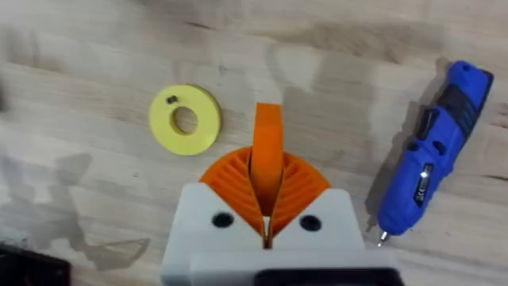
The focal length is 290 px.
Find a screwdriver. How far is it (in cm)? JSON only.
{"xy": [448, 119], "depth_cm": 30.6}
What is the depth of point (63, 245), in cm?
44.6
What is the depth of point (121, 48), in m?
0.36
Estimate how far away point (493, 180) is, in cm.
35.3
